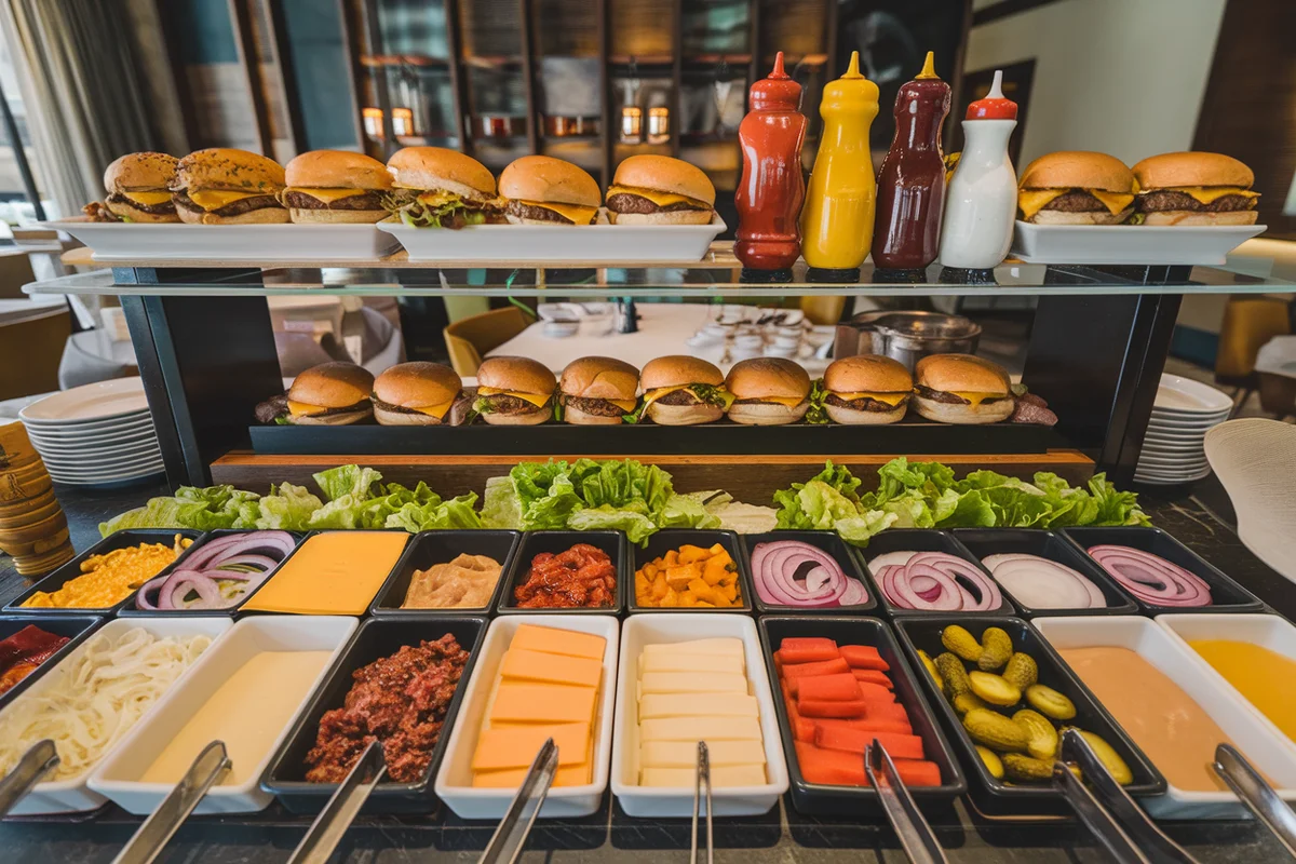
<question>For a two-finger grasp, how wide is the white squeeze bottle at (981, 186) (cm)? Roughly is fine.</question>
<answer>6 cm</answer>
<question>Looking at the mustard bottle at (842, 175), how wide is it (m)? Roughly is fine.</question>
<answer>0.06 m</answer>
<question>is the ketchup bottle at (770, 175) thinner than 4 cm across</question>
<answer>no</answer>
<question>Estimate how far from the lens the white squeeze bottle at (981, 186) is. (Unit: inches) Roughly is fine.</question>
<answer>28 in</answer>
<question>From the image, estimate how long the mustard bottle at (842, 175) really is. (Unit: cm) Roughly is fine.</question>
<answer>20 cm</answer>
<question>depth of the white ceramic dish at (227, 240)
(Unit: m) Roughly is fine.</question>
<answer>0.73 m</answer>
